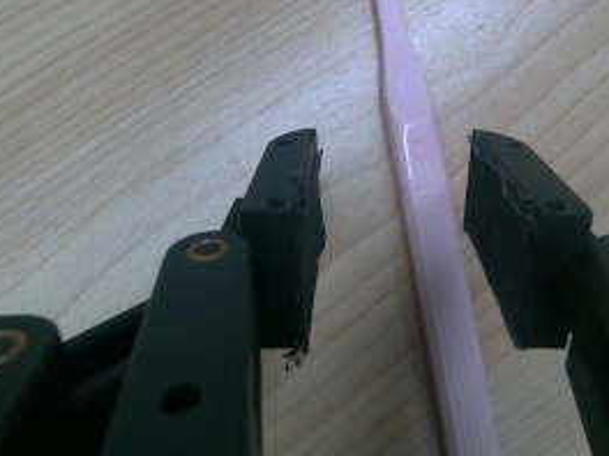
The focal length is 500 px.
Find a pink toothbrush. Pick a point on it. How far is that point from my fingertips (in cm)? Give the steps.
Where the fingertips would meet: pixel (406, 188), depth ~ 11.2 cm
Pink toothbrush: pixel (434, 254), depth ~ 12.7 cm
Ahead = object depth - fingertip depth = 12.7 - 11.2 = 1.5 cm
Right of the fingertips ~ 0.9 cm
Down from the fingertips ~ 1.7 cm
Straight-line distance = sqrt(ahead**2 + right**2 + down**2) = sqrt(1.5**2 + 0.9**2 + 1.7**2) = 2.4 cm
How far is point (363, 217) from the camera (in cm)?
13.0
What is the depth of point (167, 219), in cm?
12.6
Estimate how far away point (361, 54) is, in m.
0.136
